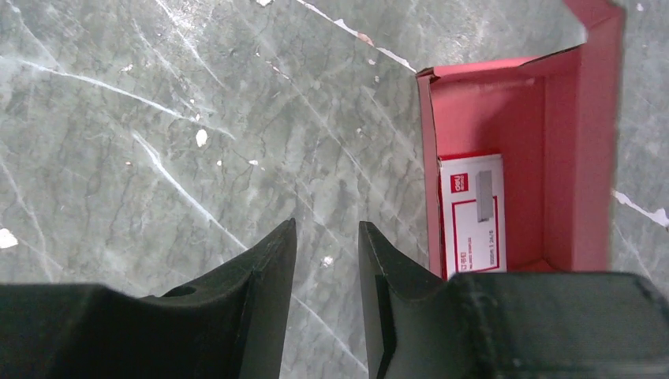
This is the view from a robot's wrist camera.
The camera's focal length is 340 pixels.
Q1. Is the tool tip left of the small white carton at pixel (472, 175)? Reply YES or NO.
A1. YES

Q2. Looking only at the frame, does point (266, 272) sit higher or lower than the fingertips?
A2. lower

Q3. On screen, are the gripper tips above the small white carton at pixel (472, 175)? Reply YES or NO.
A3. NO

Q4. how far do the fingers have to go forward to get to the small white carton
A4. about 1.8 in

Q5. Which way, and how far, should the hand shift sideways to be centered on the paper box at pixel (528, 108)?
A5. 4.5 in right

